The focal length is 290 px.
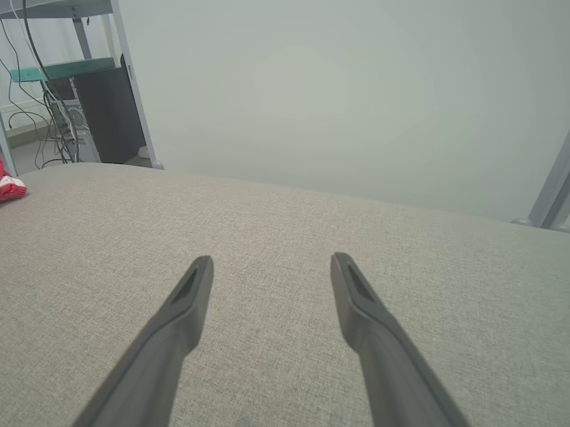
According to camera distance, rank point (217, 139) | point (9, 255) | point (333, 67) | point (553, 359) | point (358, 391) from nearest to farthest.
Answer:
point (358, 391)
point (553, 359)
point (9, 255)
point (333, 67)
point (217, 139)

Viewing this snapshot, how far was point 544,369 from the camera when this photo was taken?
172 mm

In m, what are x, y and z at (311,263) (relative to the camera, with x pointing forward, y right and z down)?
(0.254, 0.023, 0.044)

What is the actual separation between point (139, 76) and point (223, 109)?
26.9 cm

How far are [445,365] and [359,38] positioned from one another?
573 mm

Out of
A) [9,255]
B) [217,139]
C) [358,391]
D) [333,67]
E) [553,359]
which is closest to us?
[358,391]

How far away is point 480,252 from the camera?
278 millimetres

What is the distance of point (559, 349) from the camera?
18.5 centimetres

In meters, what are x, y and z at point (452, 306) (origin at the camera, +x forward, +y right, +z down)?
(0.214, 0.122, 0.068)

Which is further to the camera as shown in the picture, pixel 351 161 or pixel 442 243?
pixel 351 161

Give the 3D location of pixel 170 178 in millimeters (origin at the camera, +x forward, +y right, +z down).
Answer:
(459, -181, -55)

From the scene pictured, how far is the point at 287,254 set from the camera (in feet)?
0.868

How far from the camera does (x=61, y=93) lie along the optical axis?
1334 millimetres

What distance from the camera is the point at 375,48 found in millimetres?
566

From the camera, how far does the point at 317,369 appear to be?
6.61 inches

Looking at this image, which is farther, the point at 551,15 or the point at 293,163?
the point at 293,163

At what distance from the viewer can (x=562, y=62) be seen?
478mm

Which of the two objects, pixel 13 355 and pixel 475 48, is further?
pixel 475 48

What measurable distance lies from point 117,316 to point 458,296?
0.255m

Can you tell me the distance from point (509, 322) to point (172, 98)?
82.9cm

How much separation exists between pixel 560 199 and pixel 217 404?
0.695 metres

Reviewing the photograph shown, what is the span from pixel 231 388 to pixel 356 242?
175mm

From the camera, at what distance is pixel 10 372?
16.6 cm
